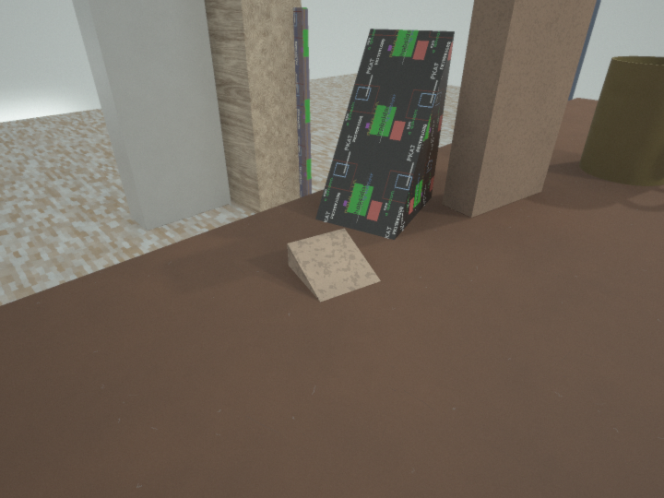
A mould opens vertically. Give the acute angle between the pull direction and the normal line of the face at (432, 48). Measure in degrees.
56
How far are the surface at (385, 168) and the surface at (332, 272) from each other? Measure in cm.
11.1
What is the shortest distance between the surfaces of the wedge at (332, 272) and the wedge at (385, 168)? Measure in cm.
3.3
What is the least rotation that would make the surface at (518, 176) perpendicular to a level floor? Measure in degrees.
0
